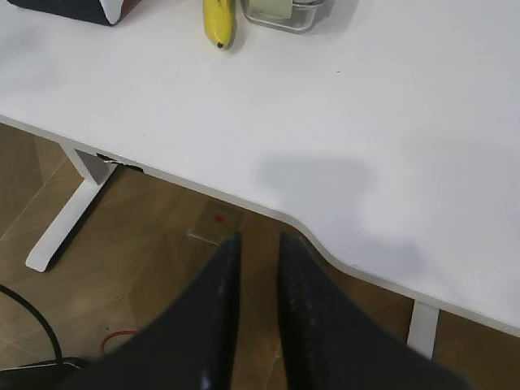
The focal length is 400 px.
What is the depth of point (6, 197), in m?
1.242
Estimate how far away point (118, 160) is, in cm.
36.6
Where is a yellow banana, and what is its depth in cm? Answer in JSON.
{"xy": [219, 11], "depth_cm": 41.8}
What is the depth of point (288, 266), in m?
0.098
